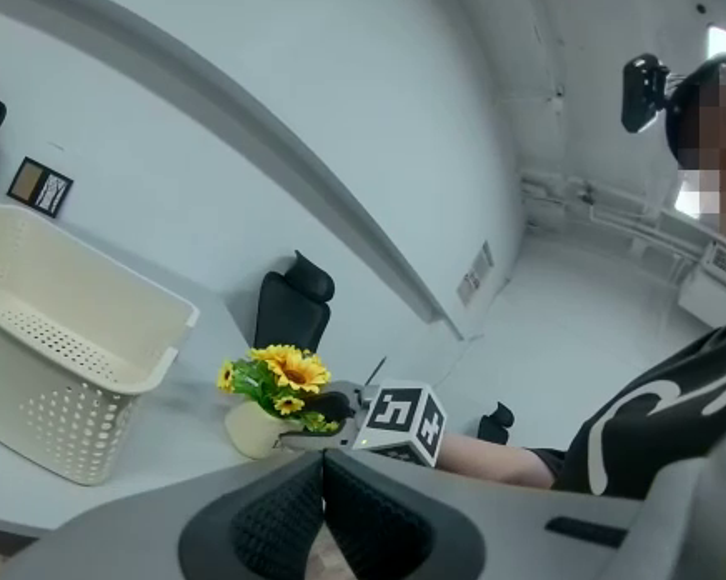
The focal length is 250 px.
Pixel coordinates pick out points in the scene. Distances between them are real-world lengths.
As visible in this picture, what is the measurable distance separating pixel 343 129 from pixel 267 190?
1.268 ft

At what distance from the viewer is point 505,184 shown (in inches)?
73.15

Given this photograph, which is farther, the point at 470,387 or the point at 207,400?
the point at 470,387

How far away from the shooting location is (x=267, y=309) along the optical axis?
0.933 meters

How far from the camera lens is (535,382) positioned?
1.864 m

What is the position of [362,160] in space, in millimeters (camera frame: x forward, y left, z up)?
(1035, -7, 545)

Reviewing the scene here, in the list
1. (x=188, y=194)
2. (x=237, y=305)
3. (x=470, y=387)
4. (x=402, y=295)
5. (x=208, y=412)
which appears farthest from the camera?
(x=470, y=387)

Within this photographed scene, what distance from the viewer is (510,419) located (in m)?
1.753

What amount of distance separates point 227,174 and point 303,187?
1.051 ft

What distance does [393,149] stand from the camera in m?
1.117

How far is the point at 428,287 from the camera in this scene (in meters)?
1.622

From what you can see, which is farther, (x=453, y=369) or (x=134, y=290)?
(x=453, y=369)

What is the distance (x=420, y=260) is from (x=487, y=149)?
36.56 inches

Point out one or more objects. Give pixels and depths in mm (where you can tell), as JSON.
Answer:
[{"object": "basket", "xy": [42, 399]}, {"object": "flowers", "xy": [280, 377], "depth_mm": 300}]

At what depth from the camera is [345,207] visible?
1176mm

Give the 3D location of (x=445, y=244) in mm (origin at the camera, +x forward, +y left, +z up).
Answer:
(1592, -518, 293)

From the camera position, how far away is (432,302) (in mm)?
1839

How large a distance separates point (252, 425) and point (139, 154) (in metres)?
0.948
